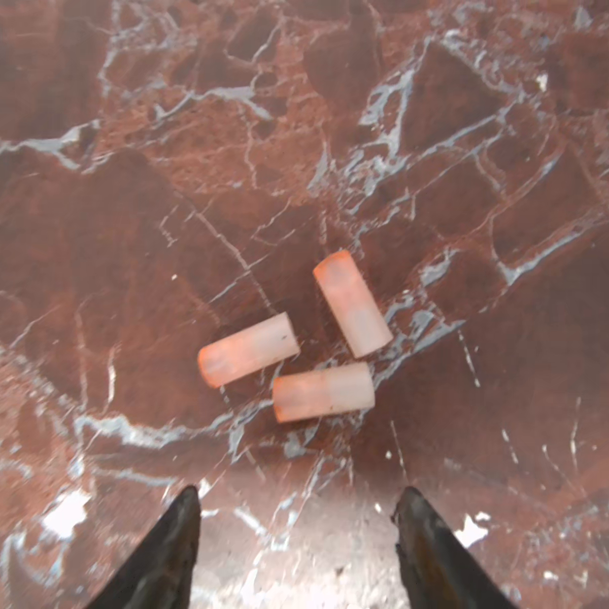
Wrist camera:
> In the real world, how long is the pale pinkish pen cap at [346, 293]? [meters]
0.036 m
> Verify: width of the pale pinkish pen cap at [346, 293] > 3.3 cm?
No
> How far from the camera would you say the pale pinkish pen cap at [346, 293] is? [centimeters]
12.6 cm
